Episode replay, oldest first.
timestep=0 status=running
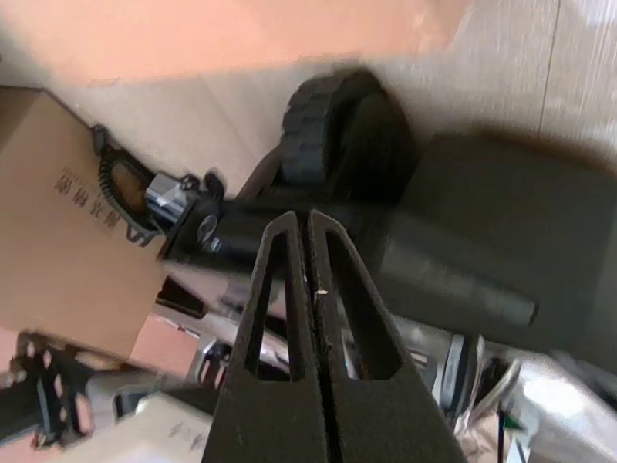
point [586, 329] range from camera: 0.390 m
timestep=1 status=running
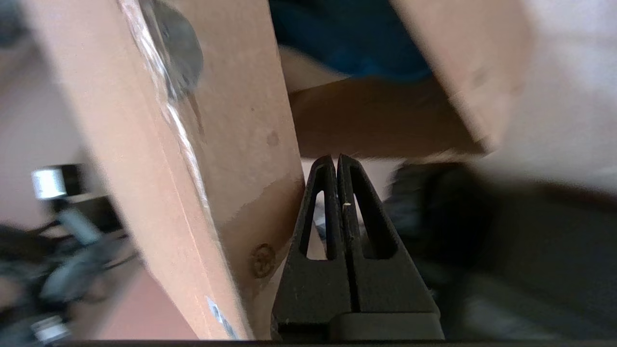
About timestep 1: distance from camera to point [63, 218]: 0.357 m
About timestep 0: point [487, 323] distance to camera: 0.381 m
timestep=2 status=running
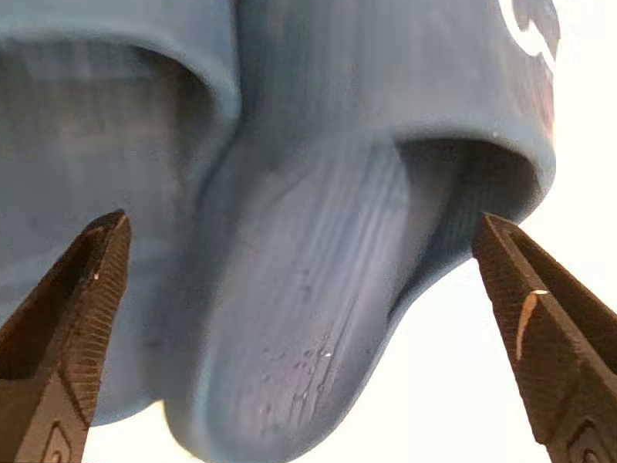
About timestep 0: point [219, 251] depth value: 0.459 m
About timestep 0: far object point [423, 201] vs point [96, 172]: Point [96, 172]
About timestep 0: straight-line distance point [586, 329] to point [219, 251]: 0.305 m
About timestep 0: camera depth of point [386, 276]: 0.389 m
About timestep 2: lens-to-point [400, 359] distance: 0.307 m
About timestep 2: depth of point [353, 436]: 0.321 m
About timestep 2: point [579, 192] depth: 0.305 m
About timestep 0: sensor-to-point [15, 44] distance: 0.780 m
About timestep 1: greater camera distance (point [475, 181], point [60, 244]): Point [475, 181]
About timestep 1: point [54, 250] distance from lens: 0.364 m
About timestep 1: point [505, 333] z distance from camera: 0.290 m
